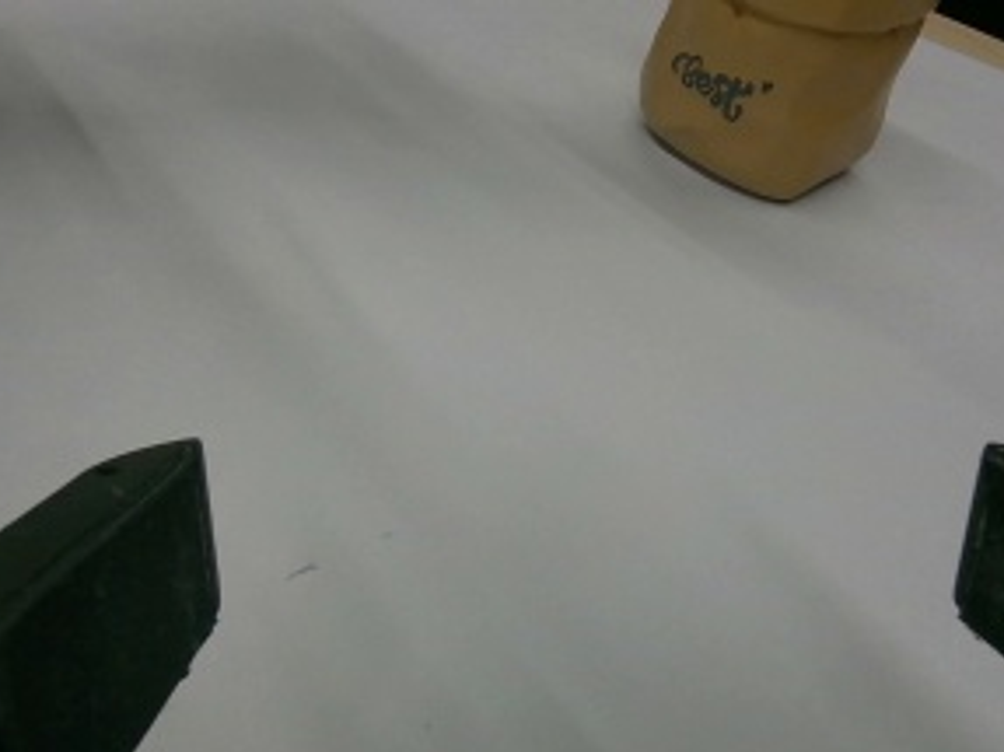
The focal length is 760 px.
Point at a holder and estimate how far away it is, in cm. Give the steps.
Position in the image: (781, 89)
Opposite edges: (641, 101), (886, 101)
Apparent span = 886 - 641 = 245 px
Real span ~ 8.1 cm
Distance = focal length * real span / apparent span = 760 * 8.1 / 245 = 25.1 cm
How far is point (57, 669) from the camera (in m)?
0.063
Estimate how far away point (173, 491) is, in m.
0.081
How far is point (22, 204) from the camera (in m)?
0.232
